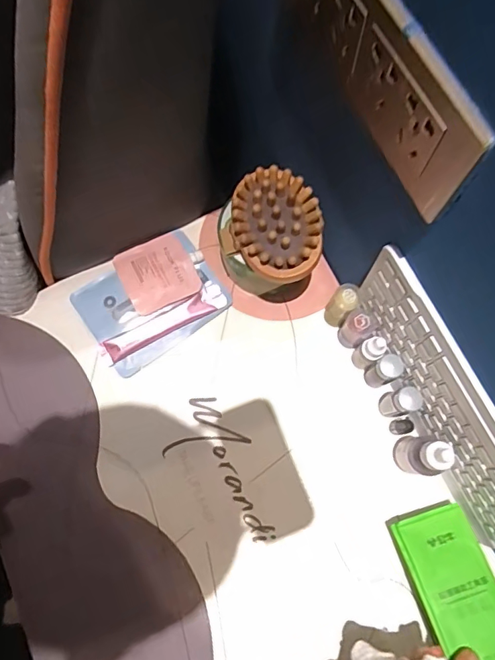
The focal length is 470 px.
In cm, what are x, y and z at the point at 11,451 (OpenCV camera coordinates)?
(-23.0, 11.8, 45.8)

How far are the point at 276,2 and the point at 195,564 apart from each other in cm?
47.5

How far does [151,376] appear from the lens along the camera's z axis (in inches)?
18.62

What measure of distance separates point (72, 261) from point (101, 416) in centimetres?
16.3

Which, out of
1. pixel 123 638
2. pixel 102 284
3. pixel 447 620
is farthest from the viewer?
pixel 102 284

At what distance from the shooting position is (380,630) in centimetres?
40.6

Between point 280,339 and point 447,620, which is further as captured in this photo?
point 280,339

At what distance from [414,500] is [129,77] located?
0.429 meters

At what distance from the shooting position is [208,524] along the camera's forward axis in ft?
1.427

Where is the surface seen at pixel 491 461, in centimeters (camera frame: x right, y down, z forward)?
(17.3, 9.3, 33.4)

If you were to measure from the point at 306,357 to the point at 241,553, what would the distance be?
0.193 m

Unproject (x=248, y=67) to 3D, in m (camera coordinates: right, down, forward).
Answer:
(0.001, -0.236, 0.423)

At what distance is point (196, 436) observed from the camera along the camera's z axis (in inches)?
17.98

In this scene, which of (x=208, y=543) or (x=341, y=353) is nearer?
(x=208, y=543)

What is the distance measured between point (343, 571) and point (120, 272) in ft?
1.171

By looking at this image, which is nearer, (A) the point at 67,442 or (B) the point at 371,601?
(B) the point at 371,601

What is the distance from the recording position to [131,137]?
400mm

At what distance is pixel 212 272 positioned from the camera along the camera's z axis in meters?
0.502

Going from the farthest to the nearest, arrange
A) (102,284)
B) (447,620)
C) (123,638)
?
1. (102,284)
2. (123,638)
3. (447,620)

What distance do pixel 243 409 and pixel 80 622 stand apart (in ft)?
0.769

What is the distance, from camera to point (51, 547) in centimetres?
43.2

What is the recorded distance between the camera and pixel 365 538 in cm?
43.3

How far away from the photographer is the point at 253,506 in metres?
0.437
